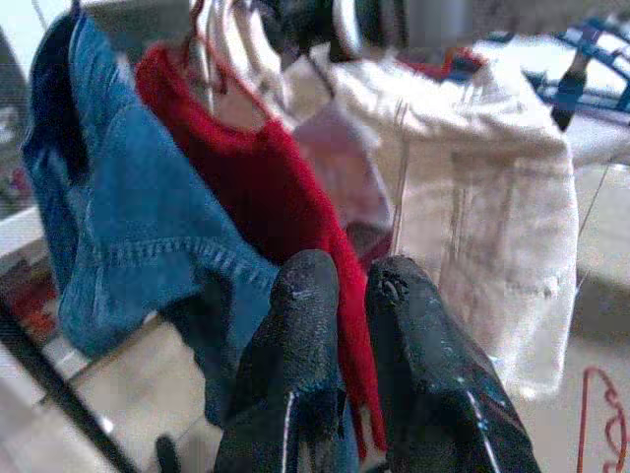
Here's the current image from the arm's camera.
> Please tell me the depth of the surface at (x=204, y=270) as seen from the camera. Give it in metres. Just the number.
0.205
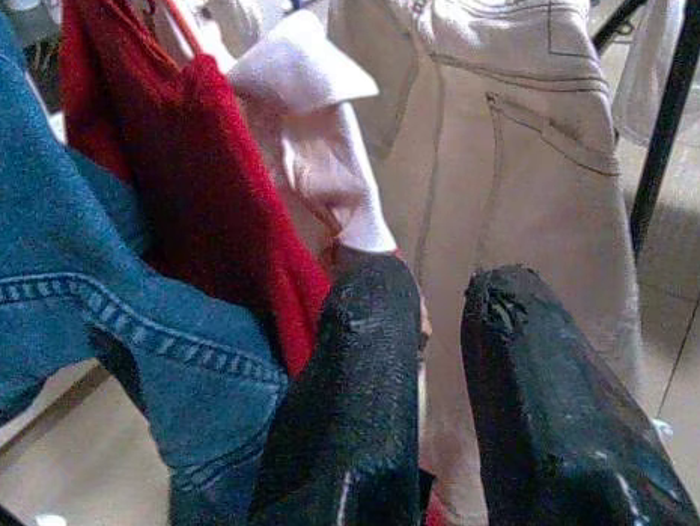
> Please tell me the depth of the surface at (x=438, y=113) as seen from the camera. Give it in metres. Just the number.
0.374
